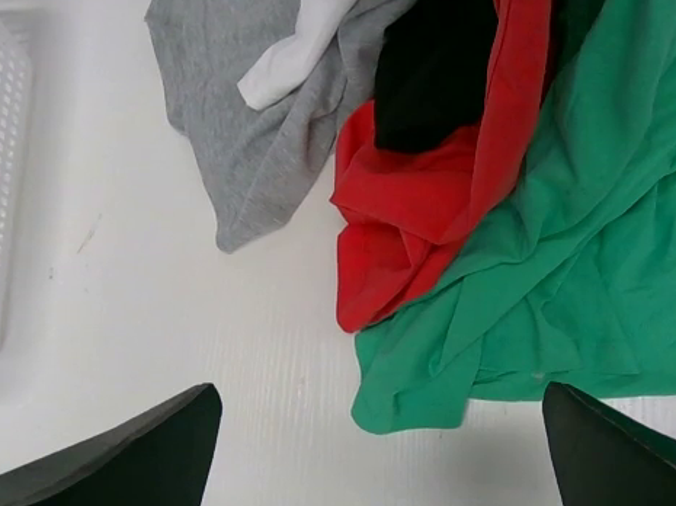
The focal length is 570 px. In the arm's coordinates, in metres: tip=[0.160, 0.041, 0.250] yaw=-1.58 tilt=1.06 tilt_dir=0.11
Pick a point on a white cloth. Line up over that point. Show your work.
White cloth: pixel (287, 63)
Spot straight below the gripper: (457, 414)
Gap right in the image: about -0.112 m
Gap up in the image: about 0.248 m
Image right, in the arm's axes = (cos(yaw), sin(yaw)) = (cos(-1.58), sin(-1.58)) = (-0.009, -1.000)
Image up, in the arm's axes = (-sin(yaw), cos(yaw)) = (1.000, -0.009)
Move = gap right * image right + gap up * image up = -0.112 * (-0.009, -1.000) + 0.248 * (1.000, -0.009) = (0.249, 0.110) m
Goal = tip + move = (0.160, 0.041) + (0.249, 0.110) = (0.409, 0.151) m
Length of the move = sqrt(0.249^2 + 0.110^2) = 0.272 m
Lined up before the move (within 0.02 m)? 0.272 >= 0.02, so no
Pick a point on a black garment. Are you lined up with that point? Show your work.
Black garment: pixel (432, 69)
Spot straight below the gripper: (457, 414)
Gap right in the image: about -0.001 m
Gap up in the image: about 0.184 m
Image right, in the arm's axes = (cos(yaw), sin(yaw)) = (cos(-1.58), sin(-1.58)) = (-0.009, -1.000)
Image up, in the arm's axes = (-sin(yaw), cos(yaw)) = (1.000, -0.009)
Move = gap right * image right + gap up * image up = -0.001 * (-0.009, -1.000) + 0.184 * (1.000, -0.009) = (0.184, -0.001) m
Goal = tip + move = (0.160, 0.041) + (0.184, -0.001) = (0.344, 0.040) m
Length of the move = sqrt(0.184^2 + (-0.001)^2) = 0.184 m
Lined up (within 0.02 m)? 0.184 >= 0.02, so no
